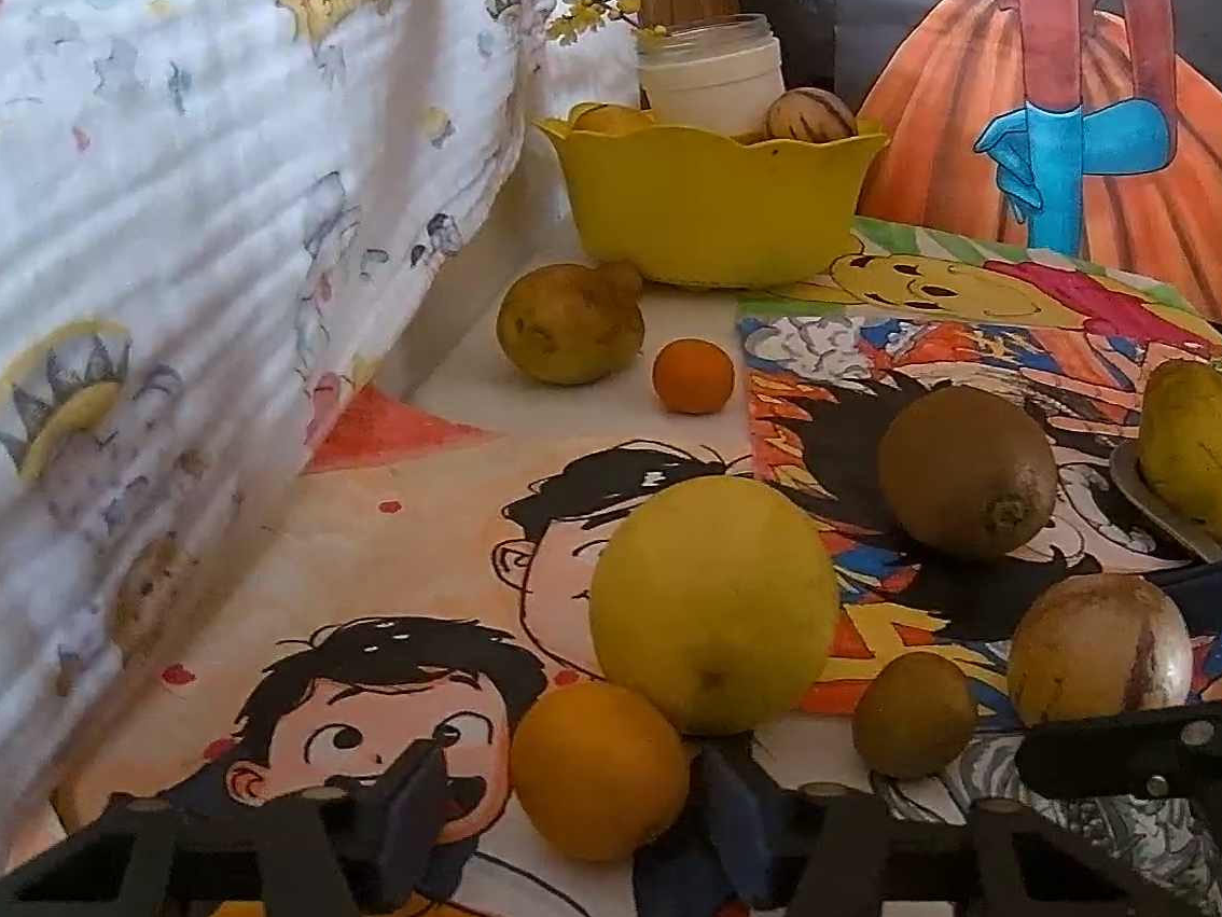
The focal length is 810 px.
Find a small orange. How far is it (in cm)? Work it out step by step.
Location: (599, 770)
Opposite edges: (534, 707), (659, 833)
Span in the image = sqrt((659 - 534)**2 + (833 - 707)**2) = 177 px
True span ~ 3.3 cm
Distance from the camera = focal length * true span / span in the image = 810 * 3.3 / 177 = 15.1 cm
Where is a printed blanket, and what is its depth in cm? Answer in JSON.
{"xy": [28, 248], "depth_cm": 9.4}
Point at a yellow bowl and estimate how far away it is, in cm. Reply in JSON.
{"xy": [712, 194], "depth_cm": 37.2}
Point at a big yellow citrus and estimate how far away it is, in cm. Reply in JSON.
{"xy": [712, 603], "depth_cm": 15.2}
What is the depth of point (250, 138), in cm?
14.5
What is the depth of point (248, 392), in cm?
16.8
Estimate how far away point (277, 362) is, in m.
0.181
